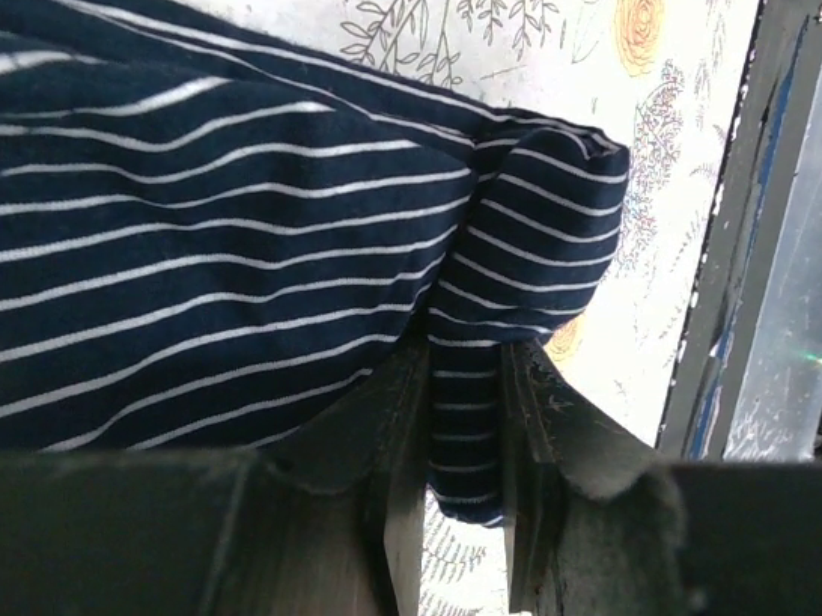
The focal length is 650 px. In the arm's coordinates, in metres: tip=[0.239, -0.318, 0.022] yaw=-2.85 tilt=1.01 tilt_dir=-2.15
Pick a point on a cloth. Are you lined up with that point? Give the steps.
Cloth: pixel (166, 208)
Going straight down, the gripper lands at: (426, 330)
Offset right in the picture: about -0.063 m
Offset up in the picture: about 0.042 m
Picture right, in the arm's axes = (cos(yaw), sin(yaw)) = (cos(-2.85), sin(-2.85)) = (-0.958, -0.287)
Picture up, in the arm's axes = (-sin(yaw), cos(yaw)) = (0.287, -0.958)
Move = offset right * picture right + offset up * picture up = -0.063 * (-0.958, -0.287) + 0.042 * (0.287, -0.958) = (0.072, -0.022) m
Goal = tip + move = (0.239, -0.318) + (0.072, -0.022) = (0.311, -0.340) m
Length of the move = sqrt(0.072^2 + (-0.022)^2) = 0.075 m
Lined up (within 0.02 m)? 0.075 >= 0.02, so no
